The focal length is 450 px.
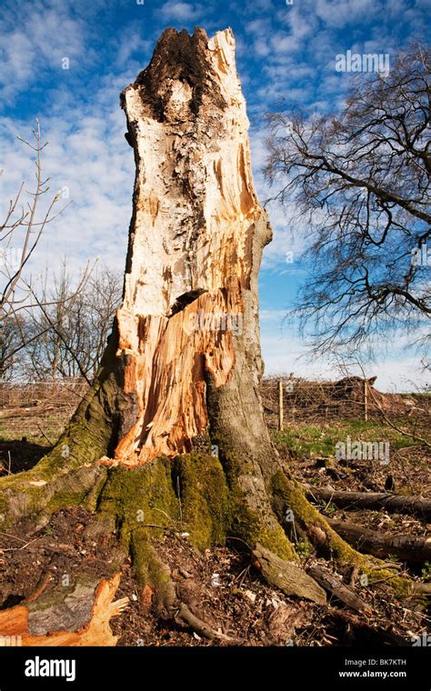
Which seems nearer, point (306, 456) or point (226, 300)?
point (226, 300)

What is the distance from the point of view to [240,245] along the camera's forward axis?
4.45 meters

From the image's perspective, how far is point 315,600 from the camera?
3100 millimetres

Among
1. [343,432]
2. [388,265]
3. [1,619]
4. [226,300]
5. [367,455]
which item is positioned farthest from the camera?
[388,265]

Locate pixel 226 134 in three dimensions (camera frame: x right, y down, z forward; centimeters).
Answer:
(12, -217, 466)

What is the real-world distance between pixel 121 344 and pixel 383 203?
14478 millimetres

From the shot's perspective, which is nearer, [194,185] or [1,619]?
[1,619]

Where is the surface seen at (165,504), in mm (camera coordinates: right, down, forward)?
(-401, 1261, 3602)

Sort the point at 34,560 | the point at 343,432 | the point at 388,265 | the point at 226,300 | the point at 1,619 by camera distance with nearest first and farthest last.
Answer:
the point at 1,619
the point at 34,560
the point at 226,300
the point at 343,432
the point at 388,265

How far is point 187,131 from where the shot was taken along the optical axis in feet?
15.1

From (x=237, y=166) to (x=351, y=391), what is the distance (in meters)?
13.3

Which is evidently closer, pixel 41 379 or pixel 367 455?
pixel 367 455

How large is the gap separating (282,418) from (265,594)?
962cm

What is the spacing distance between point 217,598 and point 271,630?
41 cm

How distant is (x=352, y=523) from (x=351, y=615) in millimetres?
1718

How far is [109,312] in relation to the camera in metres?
29.7

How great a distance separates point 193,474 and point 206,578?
788mm

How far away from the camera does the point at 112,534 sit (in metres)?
3.30

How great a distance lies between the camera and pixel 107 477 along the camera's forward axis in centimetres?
365

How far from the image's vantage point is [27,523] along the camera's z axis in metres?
3.29

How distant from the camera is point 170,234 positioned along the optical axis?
14.9ft

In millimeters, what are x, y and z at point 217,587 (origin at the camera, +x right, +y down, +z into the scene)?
(16, 1702, 3182)

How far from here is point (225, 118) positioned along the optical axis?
468cm
